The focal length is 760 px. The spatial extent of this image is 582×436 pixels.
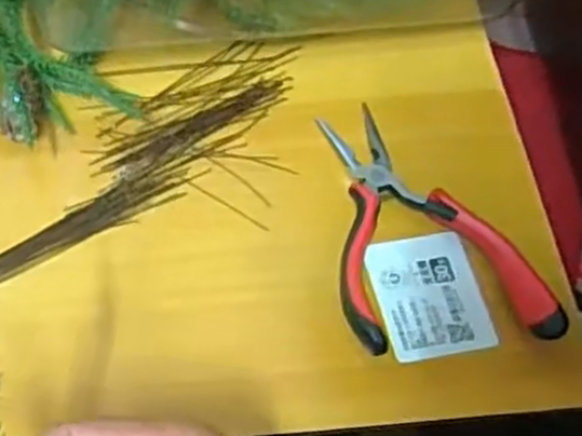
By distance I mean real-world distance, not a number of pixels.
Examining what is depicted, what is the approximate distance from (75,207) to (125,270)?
0.042m

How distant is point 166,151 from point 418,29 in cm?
15.5

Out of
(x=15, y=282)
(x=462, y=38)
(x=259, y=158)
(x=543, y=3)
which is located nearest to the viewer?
(x=15, y=282)

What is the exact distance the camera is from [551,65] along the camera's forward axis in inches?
49.99

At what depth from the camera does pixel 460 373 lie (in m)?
0.371

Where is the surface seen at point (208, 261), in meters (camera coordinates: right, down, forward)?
(-0.040, 0.021, 0.373)

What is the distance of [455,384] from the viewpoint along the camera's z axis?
1.207 ft

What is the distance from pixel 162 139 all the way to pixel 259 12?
8.9cm

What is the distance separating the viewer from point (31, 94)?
1.222 ft

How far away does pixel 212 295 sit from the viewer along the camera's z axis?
1.201ft

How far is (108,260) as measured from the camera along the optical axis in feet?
1.183

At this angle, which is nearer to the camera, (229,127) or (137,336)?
(137,336)

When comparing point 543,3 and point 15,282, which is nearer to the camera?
point 15,282

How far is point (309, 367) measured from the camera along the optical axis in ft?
1.169

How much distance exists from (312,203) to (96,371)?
0.447 ft

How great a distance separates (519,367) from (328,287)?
9.2 cm

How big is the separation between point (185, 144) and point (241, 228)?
5.4 centimetres

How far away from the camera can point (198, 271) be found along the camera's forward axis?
370 mm

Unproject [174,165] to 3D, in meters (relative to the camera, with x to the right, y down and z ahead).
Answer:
(-0.060, -0.027, 0.390)

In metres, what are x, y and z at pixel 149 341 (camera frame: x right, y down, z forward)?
(-0.066, 0.058, 0.351)

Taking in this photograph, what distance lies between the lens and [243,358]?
355 mm

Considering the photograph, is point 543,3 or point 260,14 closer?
point 260,14

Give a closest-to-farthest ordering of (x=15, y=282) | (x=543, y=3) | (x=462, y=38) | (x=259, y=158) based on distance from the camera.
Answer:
(x=15, y=282)
(x=259, y=158)
(x=462, y=38)
(x=543, y=3)
